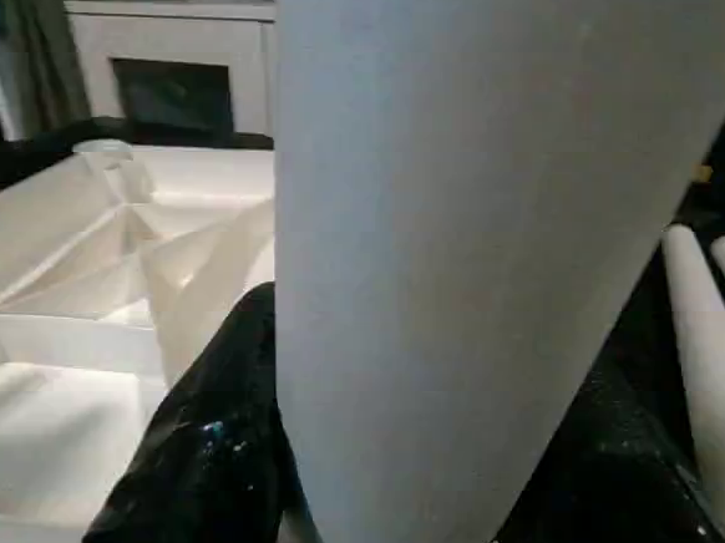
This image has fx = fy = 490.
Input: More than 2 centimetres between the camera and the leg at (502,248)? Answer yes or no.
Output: yes
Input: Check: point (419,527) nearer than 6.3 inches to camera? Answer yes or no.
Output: yes
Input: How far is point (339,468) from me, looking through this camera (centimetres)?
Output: 6.8 centimetres
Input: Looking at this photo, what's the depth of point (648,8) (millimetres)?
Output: 37 millimetres
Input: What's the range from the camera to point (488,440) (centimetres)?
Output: 6.2 centimetres
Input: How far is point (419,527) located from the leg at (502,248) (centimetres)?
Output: 4.8 centimetres
